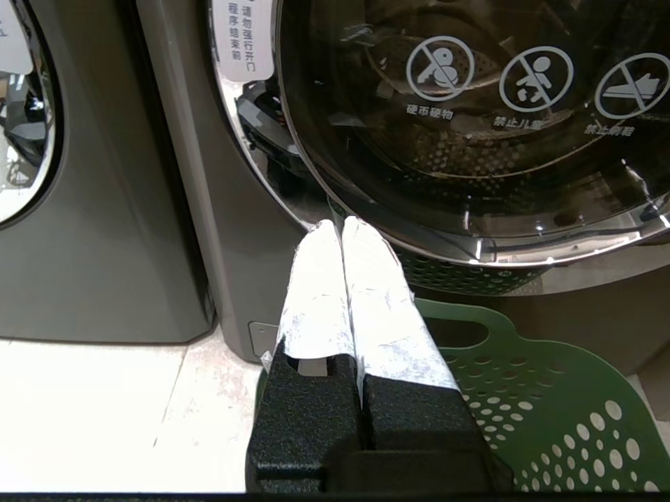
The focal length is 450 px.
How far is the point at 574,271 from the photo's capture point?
515mm

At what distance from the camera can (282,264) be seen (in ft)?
1.879

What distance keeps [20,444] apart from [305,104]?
0.700 meters

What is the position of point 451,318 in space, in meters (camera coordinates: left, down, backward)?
(-0.123, 0.072, -0.491)

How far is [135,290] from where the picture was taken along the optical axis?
67.9 cm

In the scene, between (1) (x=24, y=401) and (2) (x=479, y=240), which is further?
(1) (x=24, y=401)

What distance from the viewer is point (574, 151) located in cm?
42.6

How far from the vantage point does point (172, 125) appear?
1.533 ft

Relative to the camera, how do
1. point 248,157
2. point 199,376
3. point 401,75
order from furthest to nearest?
point 199,376 → point 248,157 → point 401,75

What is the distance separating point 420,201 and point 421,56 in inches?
5.95

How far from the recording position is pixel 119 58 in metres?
0.441

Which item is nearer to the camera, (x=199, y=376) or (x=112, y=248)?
(x=112, y=248)

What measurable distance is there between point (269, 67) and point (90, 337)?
24.68 inches

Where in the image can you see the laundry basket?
(552,412)

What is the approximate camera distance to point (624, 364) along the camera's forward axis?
72.3cm

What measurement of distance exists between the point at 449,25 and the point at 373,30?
0.187ft

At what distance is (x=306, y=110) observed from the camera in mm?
409

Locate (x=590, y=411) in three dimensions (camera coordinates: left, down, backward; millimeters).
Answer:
(-282, 177, -521)
